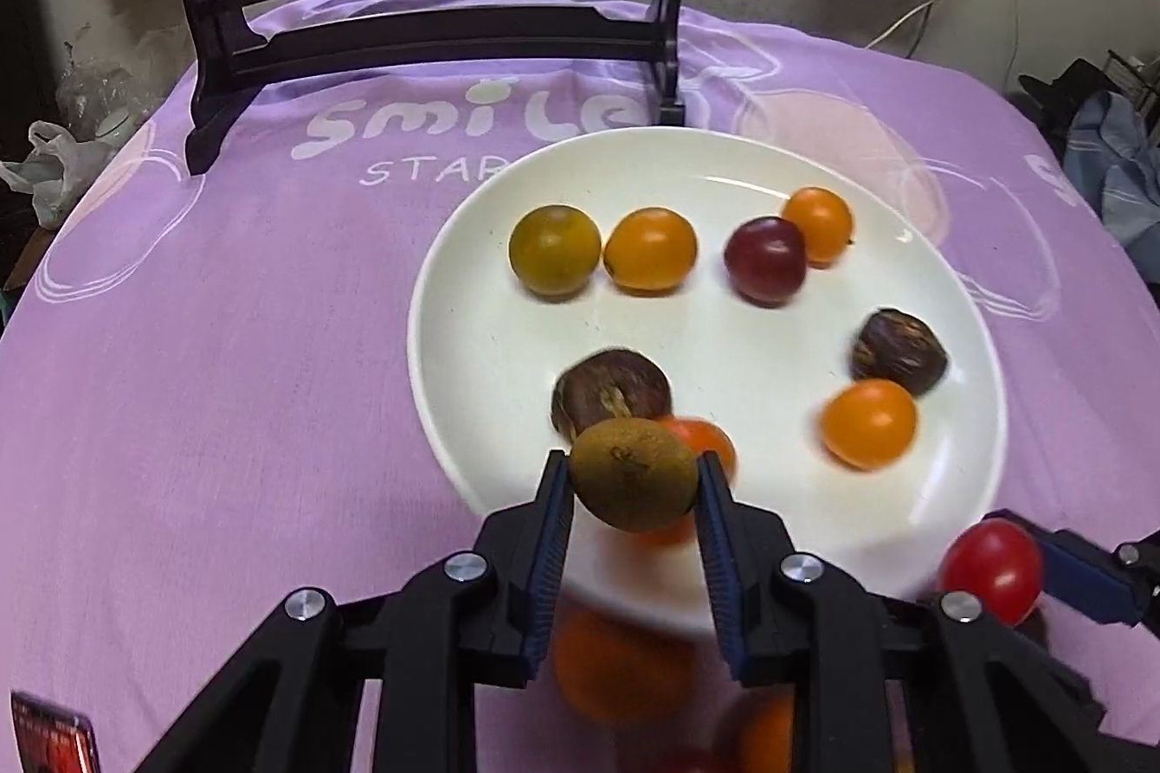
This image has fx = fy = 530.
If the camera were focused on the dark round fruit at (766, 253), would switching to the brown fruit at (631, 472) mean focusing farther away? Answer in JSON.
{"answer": "no"}
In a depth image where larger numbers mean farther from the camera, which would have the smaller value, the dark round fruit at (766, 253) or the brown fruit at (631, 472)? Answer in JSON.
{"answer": "the brown fruit"}
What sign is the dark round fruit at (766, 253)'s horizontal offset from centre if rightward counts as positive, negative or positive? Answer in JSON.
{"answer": "positive"}
